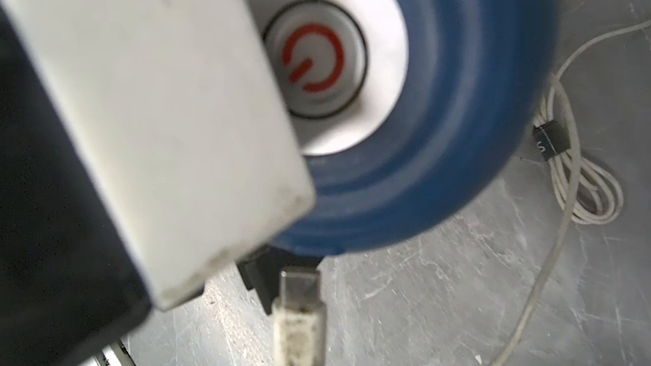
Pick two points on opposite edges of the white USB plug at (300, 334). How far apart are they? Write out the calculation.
True size ≈ 1.1 cm
Edge pixels: (273, 334), (326, 334)
Size in pixels = 326 − 273 = 53 px
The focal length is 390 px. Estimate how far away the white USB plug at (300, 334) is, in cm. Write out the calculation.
Distance from the camera = focal length × true size ÷ size in pixels = 390 × 1.1 ÷ 53 = 8.1 cm
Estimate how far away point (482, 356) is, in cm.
30.1
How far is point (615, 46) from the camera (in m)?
0.319
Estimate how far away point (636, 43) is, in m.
0.316
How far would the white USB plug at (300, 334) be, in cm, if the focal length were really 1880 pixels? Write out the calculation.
Distance from the camera = focal length × true size ÷ size in pixels = 1880 × 1.1 ÷ 53 = 39.0 cm
